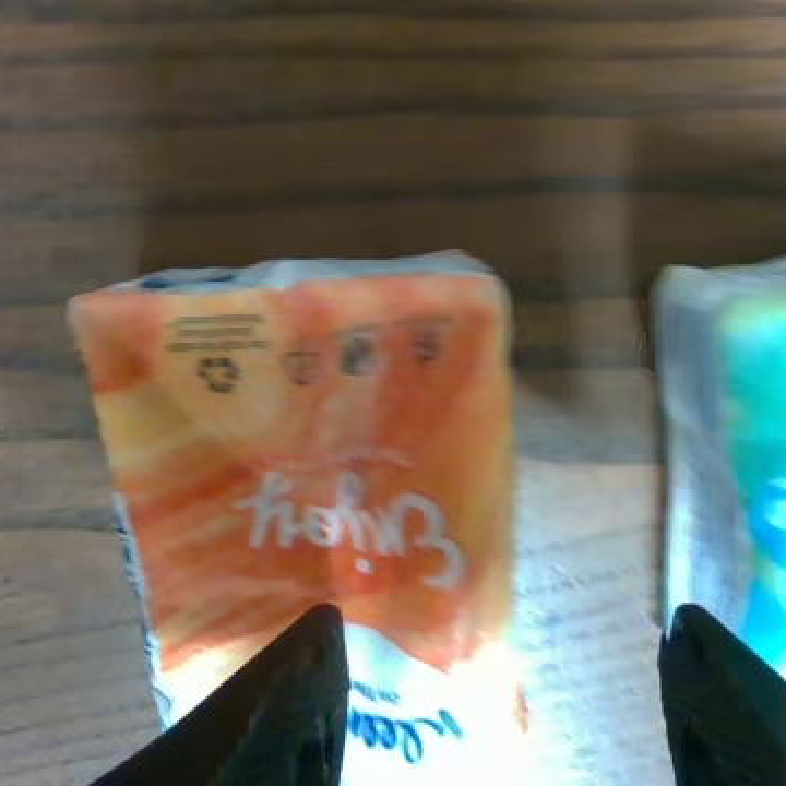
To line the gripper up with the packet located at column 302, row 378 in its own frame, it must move 1.4 inches up.
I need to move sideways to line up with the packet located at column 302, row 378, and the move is 0.9 inches left.
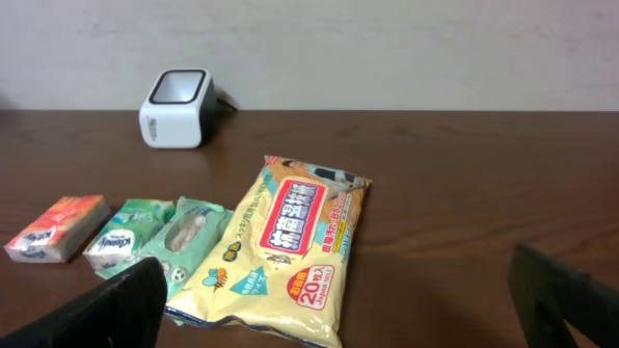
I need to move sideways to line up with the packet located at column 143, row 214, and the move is 7.0 inches left.
